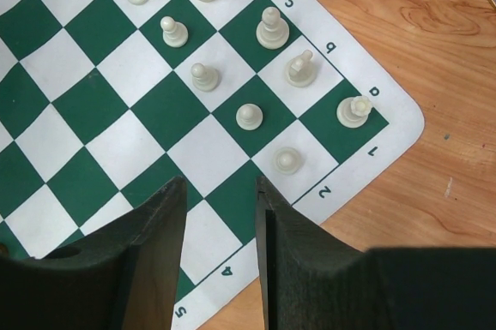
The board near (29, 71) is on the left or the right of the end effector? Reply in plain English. From what I can see, left.
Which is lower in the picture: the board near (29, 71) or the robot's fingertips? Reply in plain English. In the picture, the robot's fingertips appear lower than the board near (29, 71).
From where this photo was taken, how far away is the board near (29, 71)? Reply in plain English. Around 245 mm.
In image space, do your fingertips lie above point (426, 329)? Yes.
